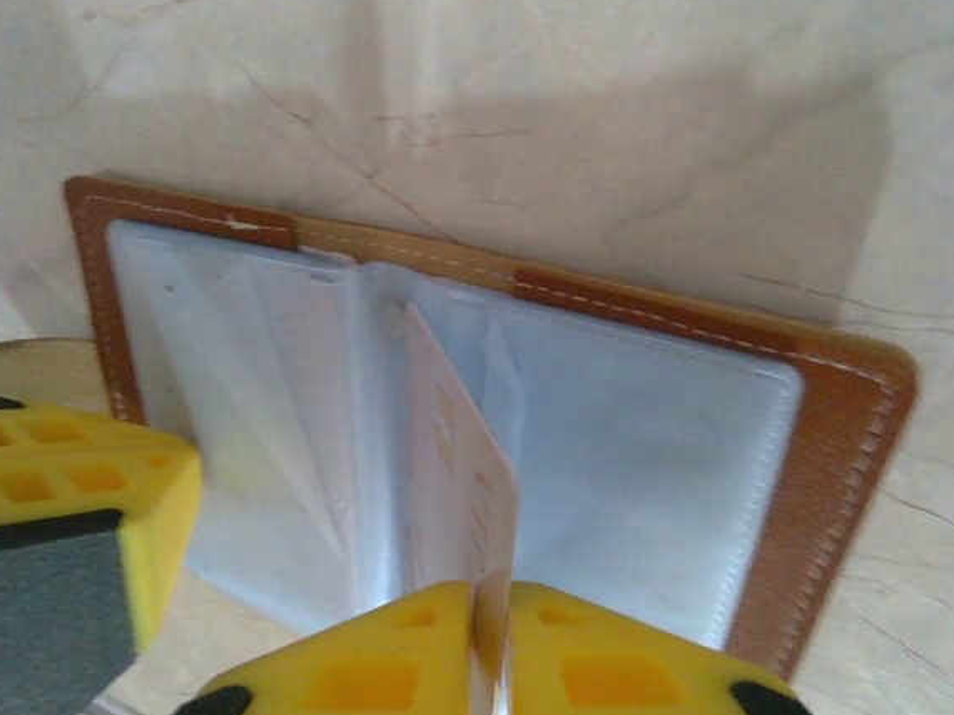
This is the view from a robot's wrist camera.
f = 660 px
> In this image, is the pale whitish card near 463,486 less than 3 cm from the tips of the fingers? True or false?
True
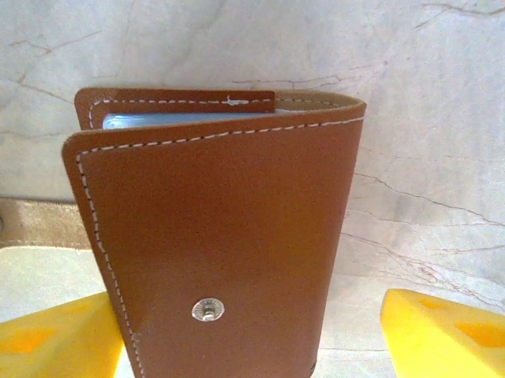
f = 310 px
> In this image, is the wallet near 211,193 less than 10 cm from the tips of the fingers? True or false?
True
